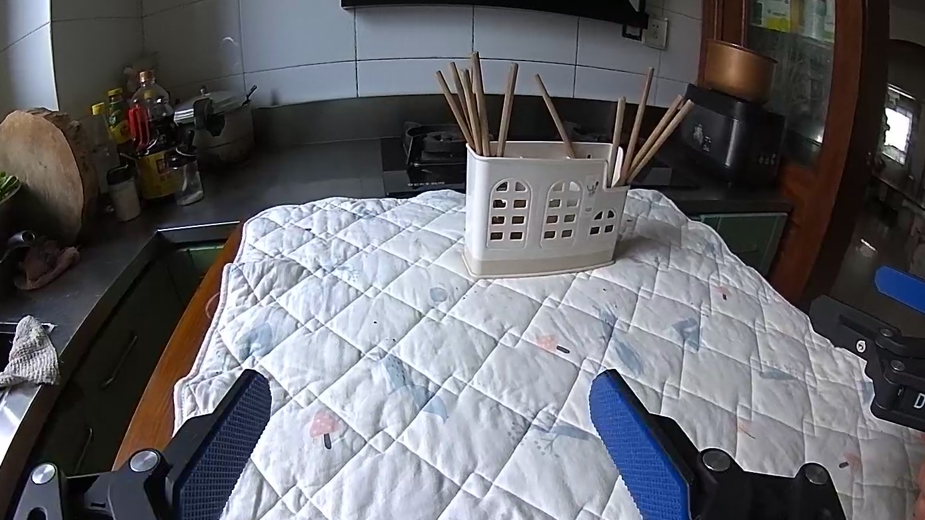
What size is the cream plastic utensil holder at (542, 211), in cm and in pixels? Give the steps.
Real span ~ 15.8 cm
Opposite edges: (544, 274), (546, 142)
Span in pixels = sqrt((546 - 544)**2 + (274 - 142)**2) = 132 px
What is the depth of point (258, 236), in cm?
56.6
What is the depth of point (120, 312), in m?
0.51
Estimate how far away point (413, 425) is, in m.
0.30
